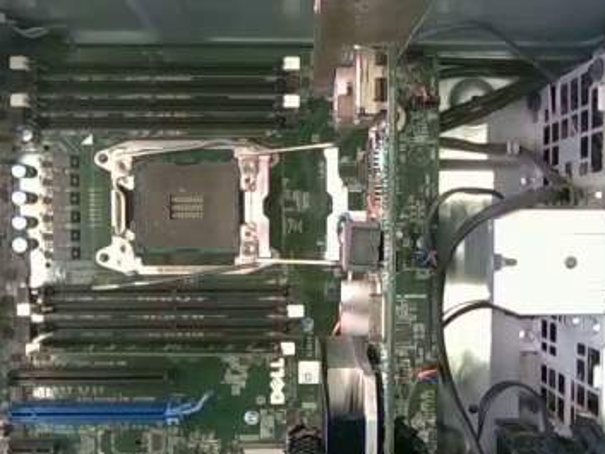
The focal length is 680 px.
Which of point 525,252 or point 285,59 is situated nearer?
point 525,252

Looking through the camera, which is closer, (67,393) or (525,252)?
(525,252)

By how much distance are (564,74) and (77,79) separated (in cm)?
27.1

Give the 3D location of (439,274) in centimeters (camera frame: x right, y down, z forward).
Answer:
(7.6, 2.7, 37.2)

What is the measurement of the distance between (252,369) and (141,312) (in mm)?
71

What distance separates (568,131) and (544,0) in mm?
82

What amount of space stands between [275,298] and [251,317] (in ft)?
0.057

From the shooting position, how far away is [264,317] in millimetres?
381

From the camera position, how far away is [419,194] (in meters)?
0.385

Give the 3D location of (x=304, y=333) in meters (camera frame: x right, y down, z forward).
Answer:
(0.001, 0.060, 0.381)

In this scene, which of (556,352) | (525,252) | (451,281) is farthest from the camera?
(451,281)

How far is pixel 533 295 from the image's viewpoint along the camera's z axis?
0.305 meters

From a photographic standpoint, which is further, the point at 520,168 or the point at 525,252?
the point at 520,168

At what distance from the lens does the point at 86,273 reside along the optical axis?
1.261 ft

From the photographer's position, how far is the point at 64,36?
0.379m

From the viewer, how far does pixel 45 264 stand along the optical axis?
0.383 meters

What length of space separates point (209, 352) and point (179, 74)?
15.7 centimetres

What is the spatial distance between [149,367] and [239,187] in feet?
0.373

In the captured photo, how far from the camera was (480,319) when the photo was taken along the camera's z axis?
39.9cm

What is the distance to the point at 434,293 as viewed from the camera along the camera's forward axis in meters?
0.378

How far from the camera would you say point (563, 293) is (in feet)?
1.001

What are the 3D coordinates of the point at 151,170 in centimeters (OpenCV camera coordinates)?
(-8.4, -3.1, 38.3)

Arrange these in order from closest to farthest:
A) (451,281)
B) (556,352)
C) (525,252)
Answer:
(525,252) < (556,352) < (451,281)
